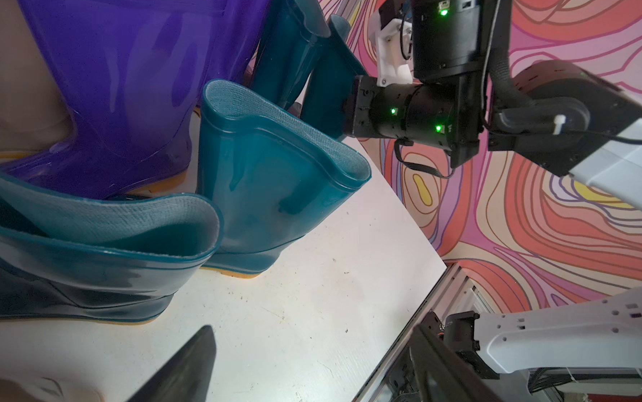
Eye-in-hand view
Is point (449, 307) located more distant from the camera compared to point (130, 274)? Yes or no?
Yes.
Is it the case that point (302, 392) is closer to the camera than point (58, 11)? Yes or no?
No.
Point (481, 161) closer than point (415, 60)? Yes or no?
No.
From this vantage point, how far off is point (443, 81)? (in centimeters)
22.4
